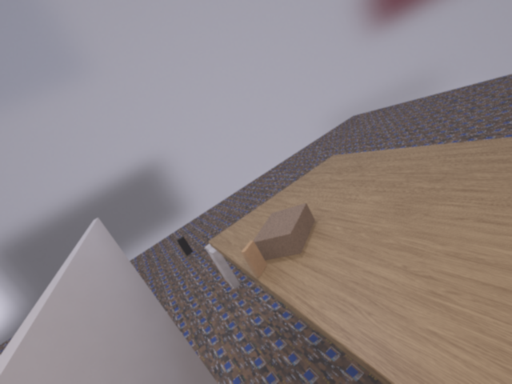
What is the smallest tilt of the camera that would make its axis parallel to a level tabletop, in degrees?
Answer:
15
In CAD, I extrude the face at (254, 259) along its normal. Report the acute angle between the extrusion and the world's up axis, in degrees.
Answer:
89
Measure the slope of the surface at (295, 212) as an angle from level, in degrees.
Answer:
1
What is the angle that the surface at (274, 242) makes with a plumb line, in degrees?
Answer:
0
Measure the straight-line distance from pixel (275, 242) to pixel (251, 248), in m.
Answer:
0.08
